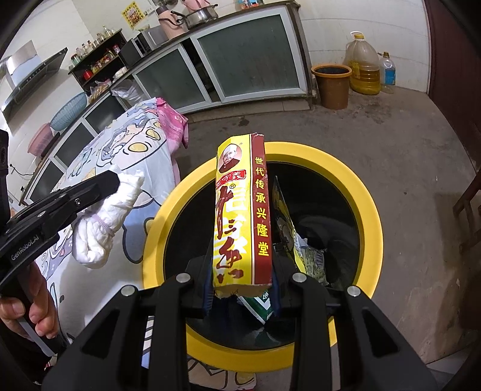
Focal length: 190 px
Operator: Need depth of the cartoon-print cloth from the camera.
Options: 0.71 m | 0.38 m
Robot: 0.38 m
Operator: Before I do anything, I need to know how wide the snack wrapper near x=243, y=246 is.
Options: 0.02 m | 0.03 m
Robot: 0.03 m
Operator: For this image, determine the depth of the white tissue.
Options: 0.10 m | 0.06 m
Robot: 0.10 m
